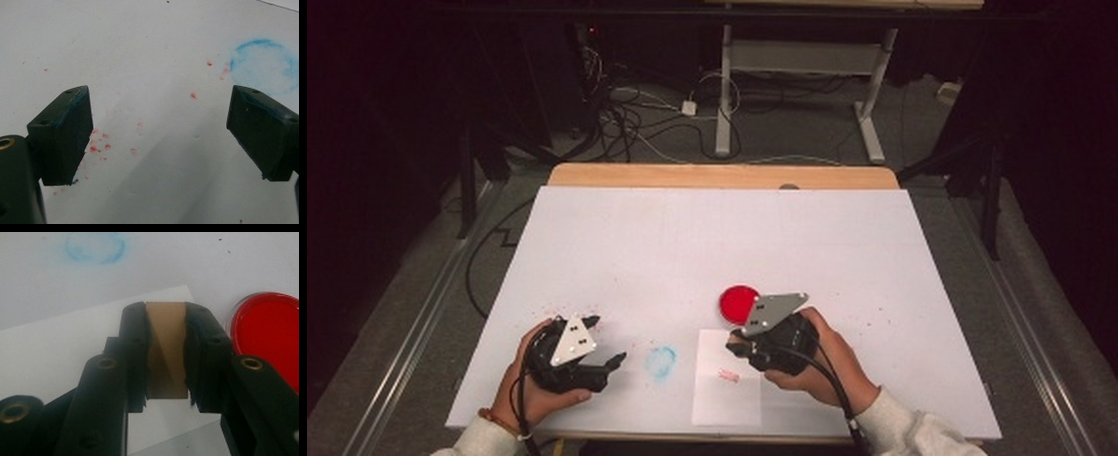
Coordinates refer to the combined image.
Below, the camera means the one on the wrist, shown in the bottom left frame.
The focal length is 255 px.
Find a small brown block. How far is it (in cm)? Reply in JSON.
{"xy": [166, 357], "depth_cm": 9.7}
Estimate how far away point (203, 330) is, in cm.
8.4
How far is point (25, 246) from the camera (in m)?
0.204
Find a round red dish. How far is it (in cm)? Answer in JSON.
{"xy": [284, 344], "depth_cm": 17.6}
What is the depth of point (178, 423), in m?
0.159
